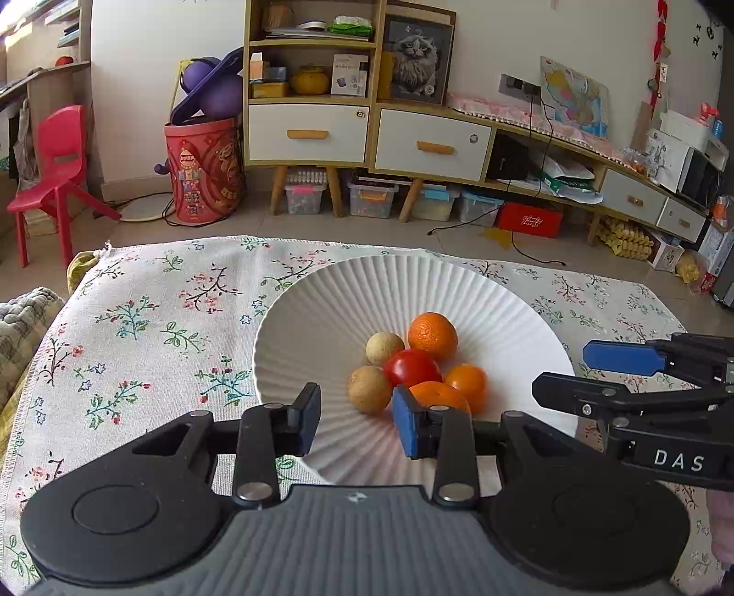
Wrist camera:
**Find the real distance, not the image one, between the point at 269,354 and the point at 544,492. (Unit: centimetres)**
16.5 cm

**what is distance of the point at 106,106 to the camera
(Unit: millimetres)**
919 mm

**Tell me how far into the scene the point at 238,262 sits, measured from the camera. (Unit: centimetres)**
30.4 cm

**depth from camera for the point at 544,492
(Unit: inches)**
2.1 in

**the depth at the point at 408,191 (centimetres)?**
110.2 cm

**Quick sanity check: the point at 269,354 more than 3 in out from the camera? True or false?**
true

